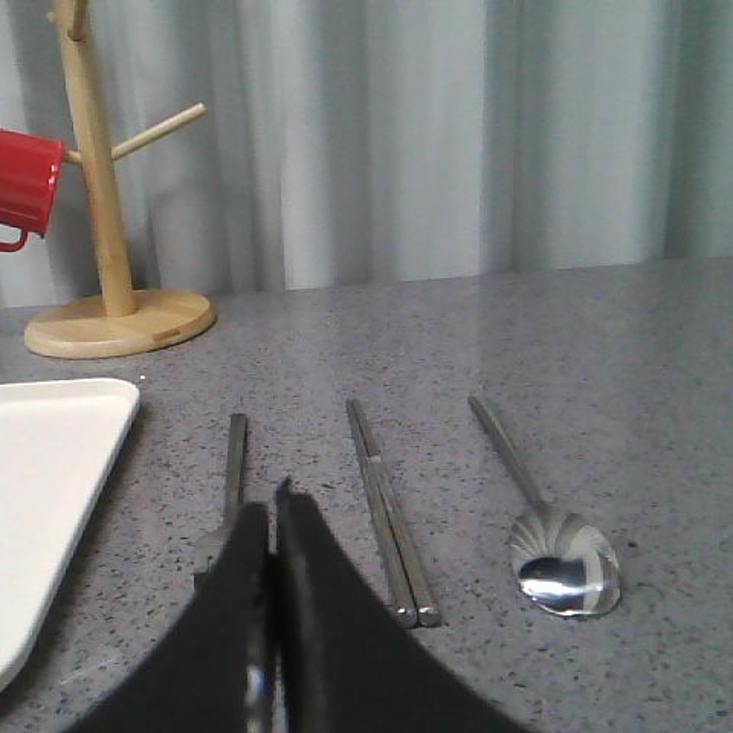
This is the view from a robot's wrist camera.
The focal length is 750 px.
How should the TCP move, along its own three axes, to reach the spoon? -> Right by 10.6 cm, down by 9.9 cm, forward by 13.3 cm
